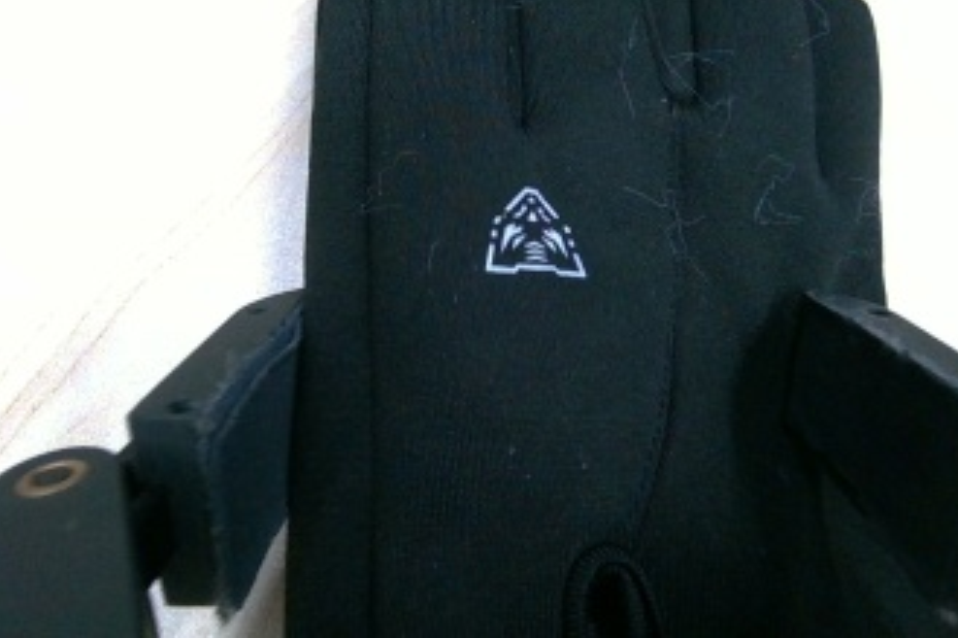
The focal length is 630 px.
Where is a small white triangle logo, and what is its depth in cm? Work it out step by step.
Position in the image: (534, 234)
Opposite edges: (492, 228), (573, 234)
Size in pixels = sqrt((573 - 492)^2 + (234 - 228)^2) = 81 px
Real size ≈ 1.2 cm
Distance = focal length * real size / size in pixels = 630 * 1.2 / 81 = 9.3 cm
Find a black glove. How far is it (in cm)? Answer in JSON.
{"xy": [569, 158], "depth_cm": 9.5}
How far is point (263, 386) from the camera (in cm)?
7.5
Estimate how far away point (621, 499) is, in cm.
8.4
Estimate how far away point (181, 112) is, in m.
0.123
